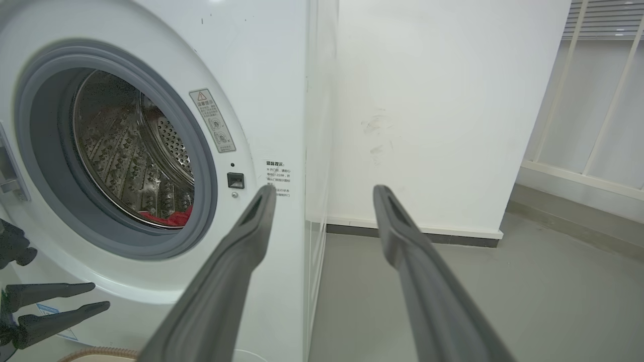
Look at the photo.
Query: Which sits closer to the camera, the railing near column 561, row 84 or pixel column 360, row 34, in this frame?
Result: pixel column 360, row 34
Query: How far away does the white wall near column 427, row 101 sit from the point where this was shot in m? A rough figure will do. Digits only.
Result: 0.84
Query: Say which is more distant from the camera: pixel column 421, row 101 or pixel column 363, row 190.
Result: pixel column 363, row 190
Query: I'd like the distance from the camera to pixel column 335, row 131. Measure in m. A rough figure will do. Digits only.
Result: 0.88
Query: Is pixel column 369, row 104 less than 1m out from the lens? Answer yes or no.
Result: yes
Query: Less than 0.2m from the camera: is that where pixel column 292, row 172 is? Answer yes or no.
Result: no
Query: Is the separation between pixel column 369, row 298 and the camera under 1m? Answer yes or no.
Result: yes
Query: Report the point-to-point distance between pixel column 369, row 104 and the white wall near column 427, row 101. Measure in m. A rough figure will do. Digits only.
Result: 0.20
